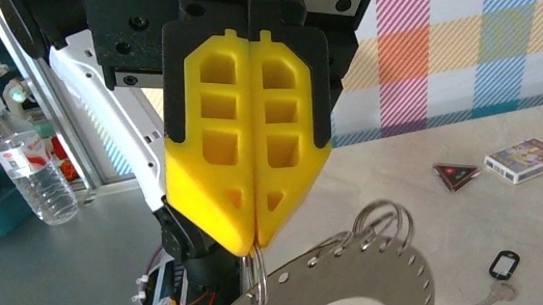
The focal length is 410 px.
Horizontally in the image, the white label located at (25, 160) is, relative to the small red triangle located at (454, 175), to the left.
Carrying the black key tag located at (507, 260) to the white label located at (25, 160) means a horizontal move to the left in the frame.
The silver key located at (503, 289) sits, compared with the white label located at (25, 160), to the right in the photo.
Vertical direction of the white label located at (25, 160) from the black key tag located at (507, 260) in the frame: up
Toward the silver key located at (503, 289), the small red triangle located at (454, 175) must move in the image in this vertical direction: down.
